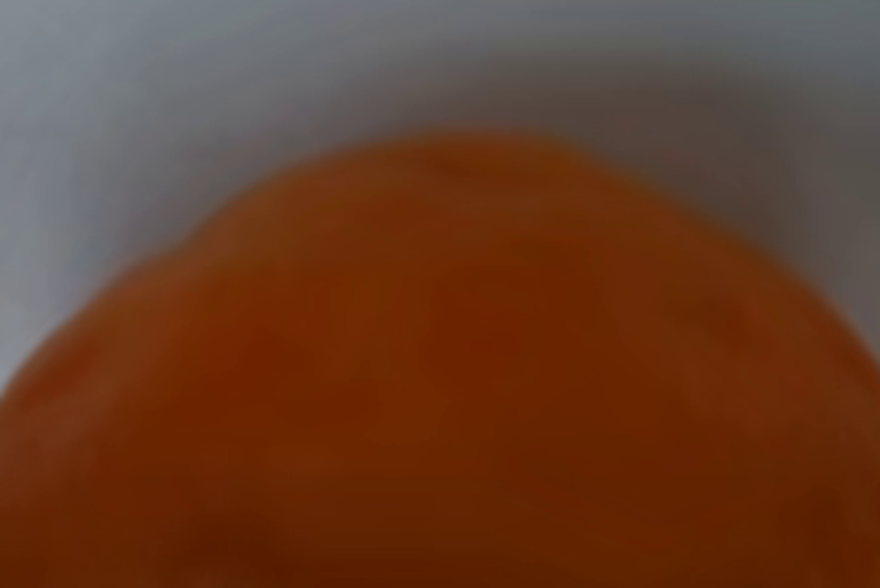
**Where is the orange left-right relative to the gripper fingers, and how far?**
Left: 0.6 centimetres.

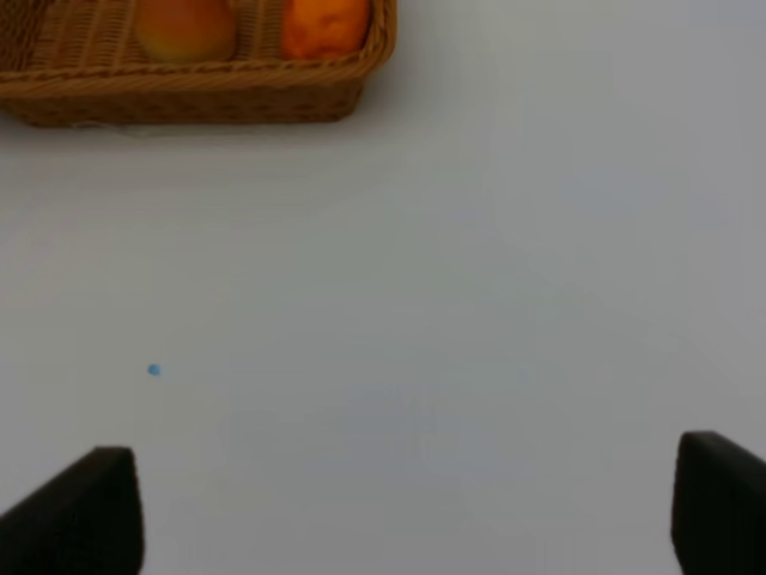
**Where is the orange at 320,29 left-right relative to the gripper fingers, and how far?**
Left: 4.1 centimetres.

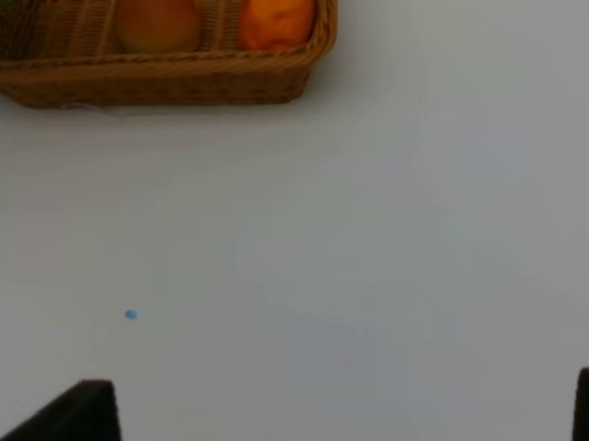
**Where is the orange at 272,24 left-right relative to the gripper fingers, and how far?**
Left: 4.1 centimetres.

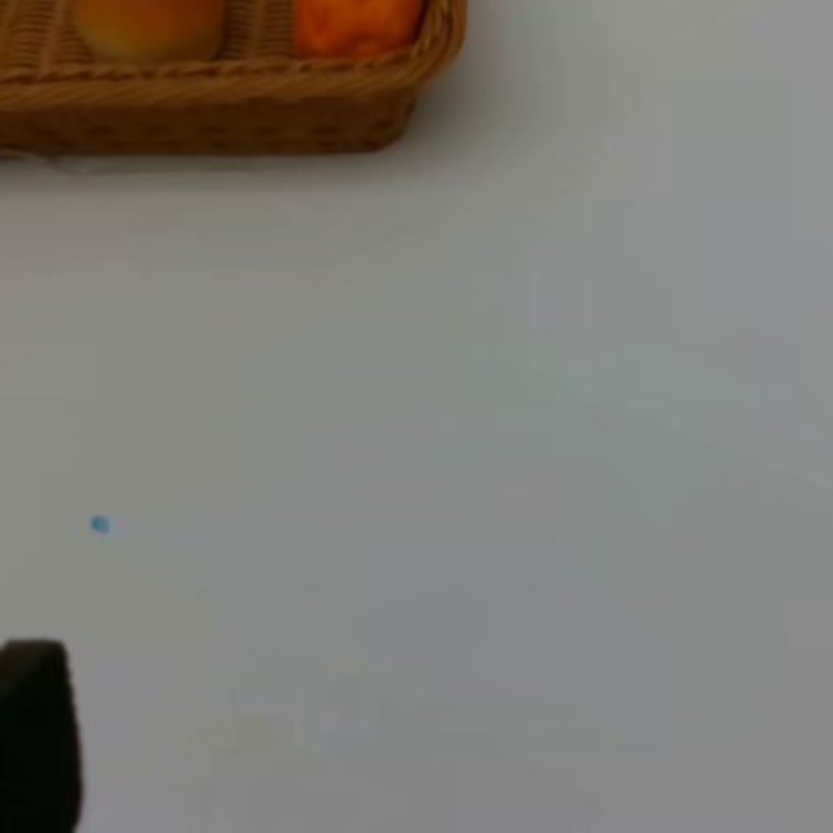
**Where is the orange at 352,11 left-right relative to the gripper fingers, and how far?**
Left: 3.8 centimetres.

